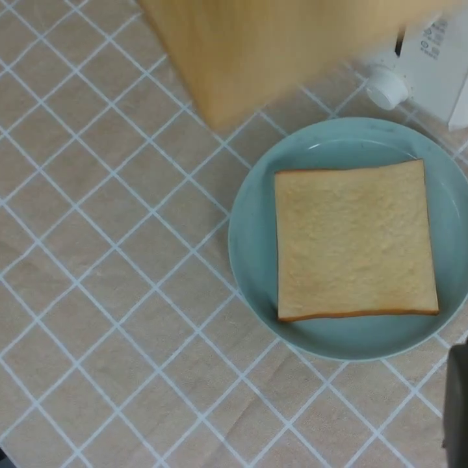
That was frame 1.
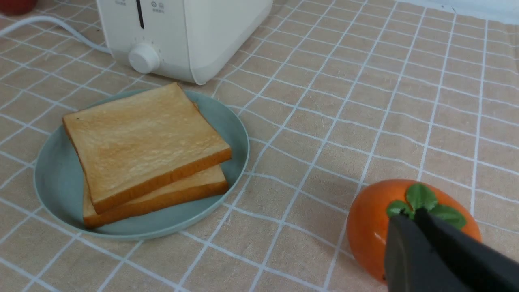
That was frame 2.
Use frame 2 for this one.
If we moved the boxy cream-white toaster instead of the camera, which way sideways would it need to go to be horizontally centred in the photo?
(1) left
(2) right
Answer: (2) right
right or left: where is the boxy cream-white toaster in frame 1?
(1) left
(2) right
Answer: (2) right
